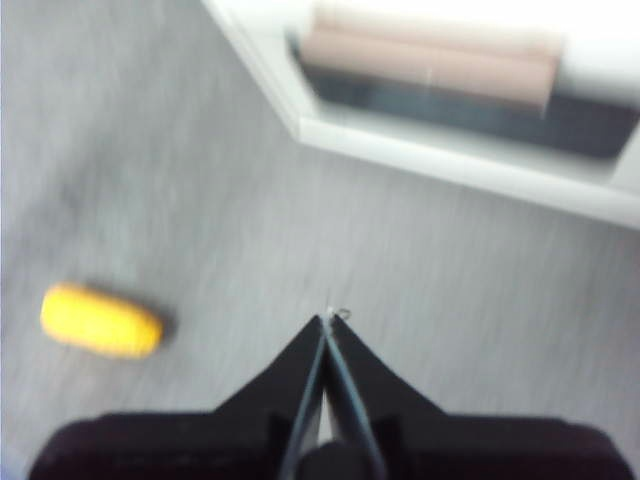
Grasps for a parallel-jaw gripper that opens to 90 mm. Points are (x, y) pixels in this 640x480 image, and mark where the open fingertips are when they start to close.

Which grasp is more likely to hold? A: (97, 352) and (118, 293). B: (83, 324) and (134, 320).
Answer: A

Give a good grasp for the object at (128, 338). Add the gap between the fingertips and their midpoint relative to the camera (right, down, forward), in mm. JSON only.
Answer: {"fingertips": [[99, 356], [123, 291]], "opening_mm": 65, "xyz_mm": [-210, 83, 440]}

